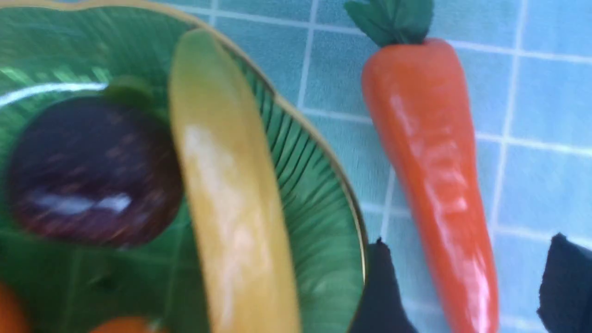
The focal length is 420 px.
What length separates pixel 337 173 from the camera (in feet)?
0.55

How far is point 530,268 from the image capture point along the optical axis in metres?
0.19

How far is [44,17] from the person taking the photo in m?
0.17

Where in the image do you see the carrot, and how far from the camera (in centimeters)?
[425,139], 16.1 centimeters

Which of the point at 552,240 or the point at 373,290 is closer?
the point at 373,290

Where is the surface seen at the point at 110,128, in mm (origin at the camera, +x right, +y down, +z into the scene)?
(-67, -16, 145)

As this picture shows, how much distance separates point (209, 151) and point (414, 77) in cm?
8.3

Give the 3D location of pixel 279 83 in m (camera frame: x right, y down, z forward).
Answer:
(-0.012, -0.043, 0.197)

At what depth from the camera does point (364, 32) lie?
18.8 cm

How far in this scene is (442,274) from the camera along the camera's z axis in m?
0.16

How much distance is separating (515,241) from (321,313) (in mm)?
95

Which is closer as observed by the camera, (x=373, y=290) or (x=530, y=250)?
(x=373, y=290)

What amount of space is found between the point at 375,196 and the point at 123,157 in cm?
10.9

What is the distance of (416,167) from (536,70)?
82 mm

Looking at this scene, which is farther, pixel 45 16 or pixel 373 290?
pixel 45 16

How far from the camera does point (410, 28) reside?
0.577ft

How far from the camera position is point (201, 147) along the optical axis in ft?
0.44

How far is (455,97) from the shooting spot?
16.1 cm
